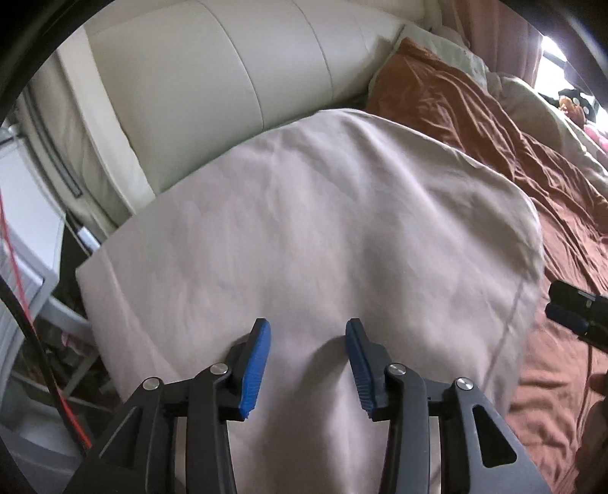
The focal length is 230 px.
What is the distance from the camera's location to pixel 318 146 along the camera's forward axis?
20.6 centimetres

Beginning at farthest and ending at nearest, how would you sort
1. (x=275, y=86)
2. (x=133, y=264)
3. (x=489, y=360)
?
(x=275, y=86) → (x=133, y=264) → (x=489, y=360)

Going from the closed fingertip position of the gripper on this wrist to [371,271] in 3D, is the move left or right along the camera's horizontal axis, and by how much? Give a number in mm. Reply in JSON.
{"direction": "right", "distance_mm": 39}

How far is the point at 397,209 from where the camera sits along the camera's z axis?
6.07 inches

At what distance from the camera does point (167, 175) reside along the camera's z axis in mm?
331

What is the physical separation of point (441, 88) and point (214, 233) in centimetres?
67.2

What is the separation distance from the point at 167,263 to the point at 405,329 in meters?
0.149

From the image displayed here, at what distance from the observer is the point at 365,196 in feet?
0.541

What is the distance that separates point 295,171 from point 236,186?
50mm

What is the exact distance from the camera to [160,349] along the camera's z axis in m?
0.104

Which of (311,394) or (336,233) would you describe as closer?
(311,394)

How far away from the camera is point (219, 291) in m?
0.127

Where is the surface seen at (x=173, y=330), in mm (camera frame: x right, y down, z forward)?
(-73, 37, 112)

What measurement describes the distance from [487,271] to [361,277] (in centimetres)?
8.6

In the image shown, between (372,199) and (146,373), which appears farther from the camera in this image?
(372,199)

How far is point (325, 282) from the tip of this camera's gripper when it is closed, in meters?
0.027

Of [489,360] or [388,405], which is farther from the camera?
[489,360]

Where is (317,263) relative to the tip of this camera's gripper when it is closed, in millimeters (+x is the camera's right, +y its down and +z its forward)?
(8, -35, 7)

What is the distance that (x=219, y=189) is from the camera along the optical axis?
177 mm

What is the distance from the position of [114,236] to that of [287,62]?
1.509 feet

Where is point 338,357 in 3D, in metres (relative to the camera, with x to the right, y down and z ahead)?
(0.017, 0.046, 0.107)

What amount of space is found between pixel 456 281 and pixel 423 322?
35mm

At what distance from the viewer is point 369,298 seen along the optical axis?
12.3 centimetres

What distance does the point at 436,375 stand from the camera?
0.091 meters

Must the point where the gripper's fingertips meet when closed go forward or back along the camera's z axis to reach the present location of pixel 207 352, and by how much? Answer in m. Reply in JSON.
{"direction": "back", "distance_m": 0.023}

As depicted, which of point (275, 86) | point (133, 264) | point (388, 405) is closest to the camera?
point (388, 405)

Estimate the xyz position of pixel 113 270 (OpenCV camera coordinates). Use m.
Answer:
(-0.141, 0.006, 0.131)
